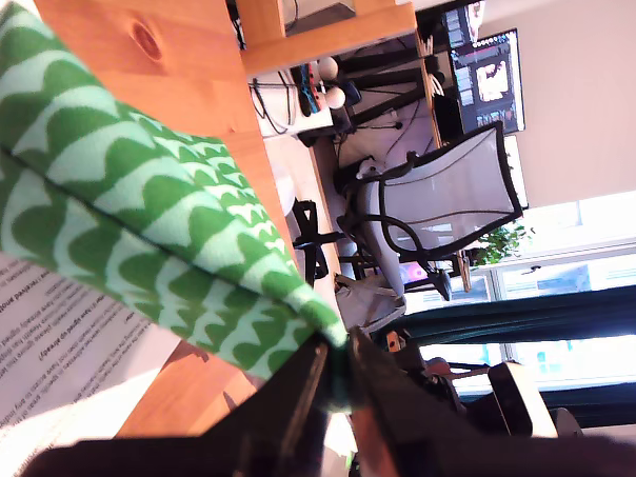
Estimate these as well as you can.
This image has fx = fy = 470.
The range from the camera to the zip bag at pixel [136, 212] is 0.11 metres.
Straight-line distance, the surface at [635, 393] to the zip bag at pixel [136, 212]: 4.04 metres.
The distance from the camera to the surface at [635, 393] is 3.29 metres.
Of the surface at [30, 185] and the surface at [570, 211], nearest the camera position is the surface at [30, 185].
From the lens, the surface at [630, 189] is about 2.88 metres away.
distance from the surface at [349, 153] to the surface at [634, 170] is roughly 1.69 metres
